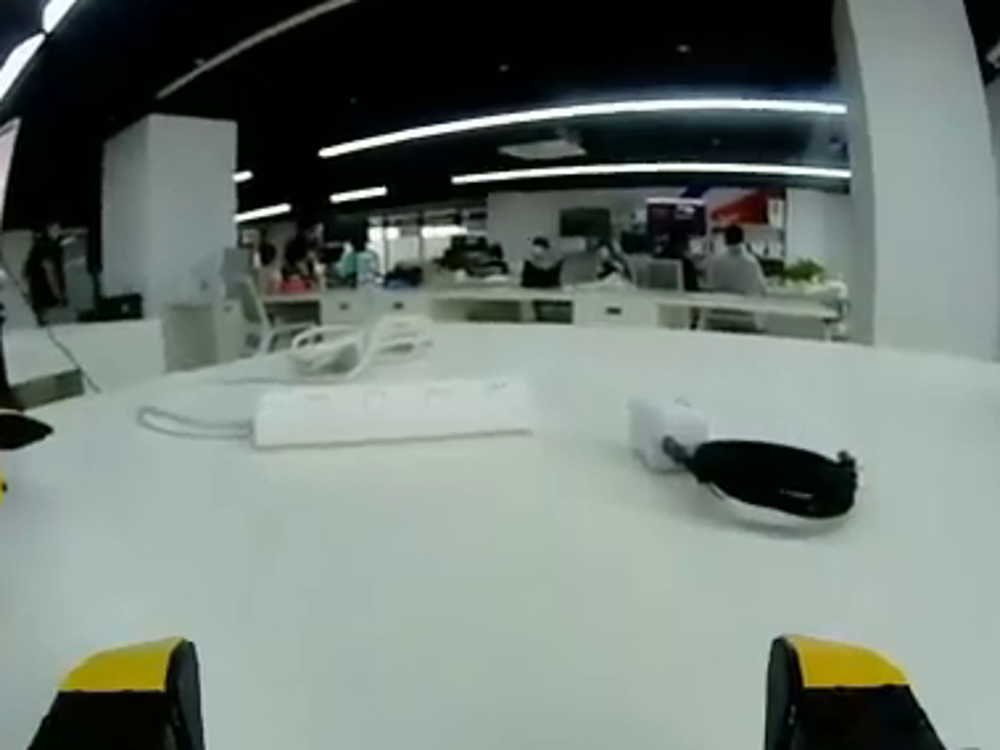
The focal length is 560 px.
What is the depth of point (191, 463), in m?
0.35
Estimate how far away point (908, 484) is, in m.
0.27
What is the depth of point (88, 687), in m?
0.07
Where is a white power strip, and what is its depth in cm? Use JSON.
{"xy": [449, 408], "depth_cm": 39.1}
